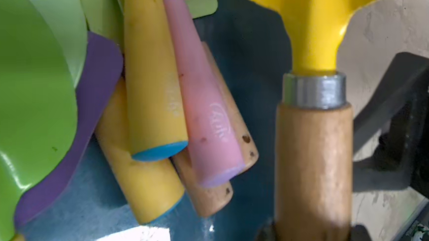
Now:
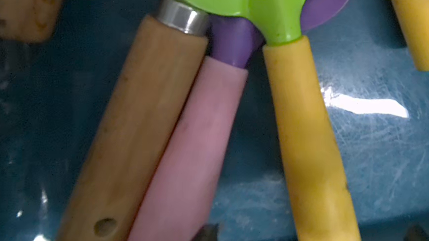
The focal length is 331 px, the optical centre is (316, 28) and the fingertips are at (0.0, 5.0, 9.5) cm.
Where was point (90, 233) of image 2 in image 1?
out of view
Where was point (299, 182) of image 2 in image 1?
out of view
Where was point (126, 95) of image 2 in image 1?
out of view
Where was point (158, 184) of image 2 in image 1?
out of view
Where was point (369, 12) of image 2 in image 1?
[95, 181]
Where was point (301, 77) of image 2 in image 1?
out of view
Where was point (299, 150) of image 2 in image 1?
out of view
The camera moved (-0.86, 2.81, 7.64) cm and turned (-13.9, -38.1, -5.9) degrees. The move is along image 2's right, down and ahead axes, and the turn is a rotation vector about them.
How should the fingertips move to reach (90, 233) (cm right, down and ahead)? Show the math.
Same point in image 1: out of view, so can't triangulate
Depth ≈ 10.9 cm
Right of the camera ≈ -7.5 cm
Down from the camera ≈ 6.4 cm
From the fingertips = (right, down, depth) − fingertips = (-7.5, 6.4, 10.9) − (0.0, 5.0, 9.5) = (-7.5, 1.4, 1.4) cm
If I closed now, would that point be between the fingertips? no
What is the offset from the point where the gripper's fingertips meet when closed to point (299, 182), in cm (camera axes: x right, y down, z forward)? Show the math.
Same point in image 1: out of view, so can't triangulate
Depth ≈ 12.1 cm
Right of the camera ≈ -0.6 cm
Down from the camera ≈ 5.3 cm
From the fingertips = (right, down, depth) − fingertips = (-0.6, 5.3, 12.1) − (0.0, 5.0, 9.5) = (-0.6, 0.3, 2.6) cm
If I closed now, would that point be between the fingertips? no
